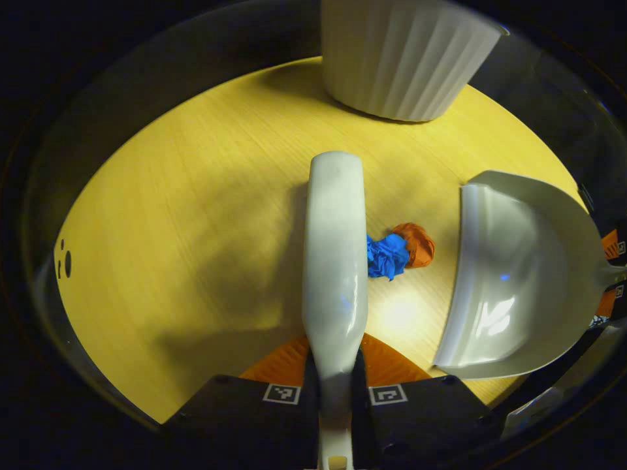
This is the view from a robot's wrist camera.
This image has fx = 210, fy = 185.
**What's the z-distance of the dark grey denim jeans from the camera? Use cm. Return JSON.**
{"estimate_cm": null}

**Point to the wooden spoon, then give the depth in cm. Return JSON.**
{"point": null, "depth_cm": null}

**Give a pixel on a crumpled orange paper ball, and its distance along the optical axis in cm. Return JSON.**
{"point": [416, 243], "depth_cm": 14.1}

